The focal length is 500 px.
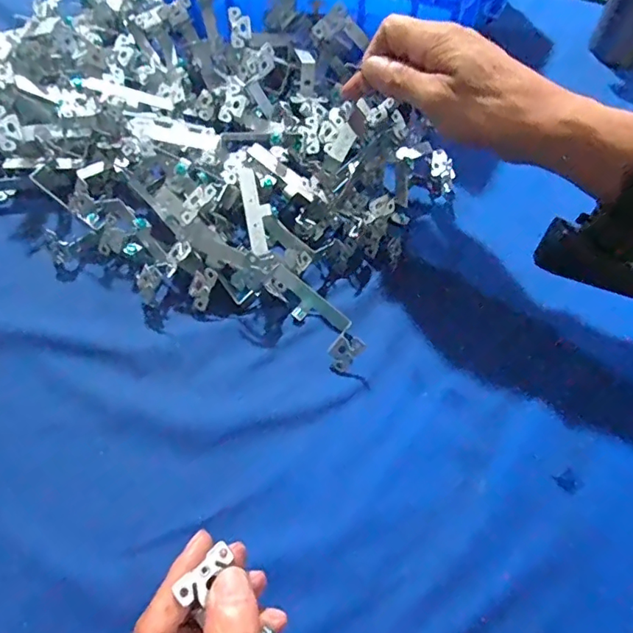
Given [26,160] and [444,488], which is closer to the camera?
[444,488]

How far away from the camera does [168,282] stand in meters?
0.404

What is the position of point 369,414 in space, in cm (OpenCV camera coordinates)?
(3.7, 6.9, 35.5)

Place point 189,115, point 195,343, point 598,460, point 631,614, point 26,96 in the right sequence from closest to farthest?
1. point 631,614
2. point 598,460
3. point 195,343
4. point 26,96
5. point 189,115

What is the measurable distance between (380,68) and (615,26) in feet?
1.227

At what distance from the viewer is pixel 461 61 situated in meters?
0.296

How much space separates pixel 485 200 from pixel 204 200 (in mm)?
244

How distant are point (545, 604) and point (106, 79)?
0.521 meters

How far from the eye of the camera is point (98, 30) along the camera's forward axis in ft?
1.783

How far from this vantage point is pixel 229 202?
41.2cm

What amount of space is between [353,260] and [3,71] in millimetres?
319

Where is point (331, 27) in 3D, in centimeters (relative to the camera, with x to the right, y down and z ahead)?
(1.3, -24.8, 43.1)

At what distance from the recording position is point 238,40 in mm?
458

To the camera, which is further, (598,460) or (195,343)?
(195,343)

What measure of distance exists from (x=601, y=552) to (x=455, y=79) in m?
0.302

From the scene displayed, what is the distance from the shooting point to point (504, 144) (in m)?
0.316

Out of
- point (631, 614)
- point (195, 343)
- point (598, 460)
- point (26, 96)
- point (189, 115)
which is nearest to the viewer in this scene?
point (631, 614)

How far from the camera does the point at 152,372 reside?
14.45 inches

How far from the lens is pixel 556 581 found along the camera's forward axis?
0.305 meters

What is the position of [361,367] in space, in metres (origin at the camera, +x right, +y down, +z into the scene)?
(0.032, 0.037, 0.364)

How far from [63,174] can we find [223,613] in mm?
373

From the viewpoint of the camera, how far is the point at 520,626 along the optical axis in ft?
0.975

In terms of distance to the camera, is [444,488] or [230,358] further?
[230,358]
